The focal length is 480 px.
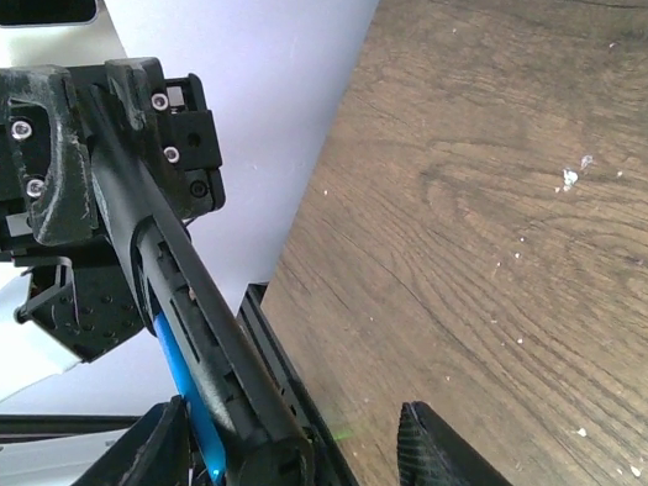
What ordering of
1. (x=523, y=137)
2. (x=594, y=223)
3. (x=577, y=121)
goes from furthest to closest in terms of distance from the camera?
(x=523, y=137) → (x=577, y=121) → (x=594, y=223)

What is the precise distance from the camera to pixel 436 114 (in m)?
0.459

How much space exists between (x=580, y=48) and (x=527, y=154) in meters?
0.078

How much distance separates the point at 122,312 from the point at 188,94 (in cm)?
14.7

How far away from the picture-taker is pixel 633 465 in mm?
267

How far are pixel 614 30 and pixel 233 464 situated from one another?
1.212 ft

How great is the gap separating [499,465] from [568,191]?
0.195 metres

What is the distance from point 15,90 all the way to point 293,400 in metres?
0.480

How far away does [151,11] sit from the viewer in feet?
1.805

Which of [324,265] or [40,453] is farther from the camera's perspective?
[324,265]

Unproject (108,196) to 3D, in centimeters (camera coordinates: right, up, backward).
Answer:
(-5.6, 1.2, -12.4)

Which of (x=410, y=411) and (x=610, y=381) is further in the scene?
(x=610, y=381)

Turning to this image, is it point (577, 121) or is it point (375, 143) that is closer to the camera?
point (577, 121)

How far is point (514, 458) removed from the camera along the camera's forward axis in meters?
0.327

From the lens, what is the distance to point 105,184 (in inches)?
4.98

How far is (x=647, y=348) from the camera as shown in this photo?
0.273 meters

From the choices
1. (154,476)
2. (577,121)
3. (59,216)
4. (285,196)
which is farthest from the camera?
(285,196)

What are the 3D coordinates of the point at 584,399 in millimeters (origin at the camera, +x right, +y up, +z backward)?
(159, -96, -296)

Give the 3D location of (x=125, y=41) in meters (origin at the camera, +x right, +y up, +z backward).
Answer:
(-0.230, 0.234, -0.552)

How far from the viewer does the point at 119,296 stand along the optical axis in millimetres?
287

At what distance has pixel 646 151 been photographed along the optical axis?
29.4 centimetres

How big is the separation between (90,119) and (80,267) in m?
0.162

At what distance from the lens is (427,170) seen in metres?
0.455
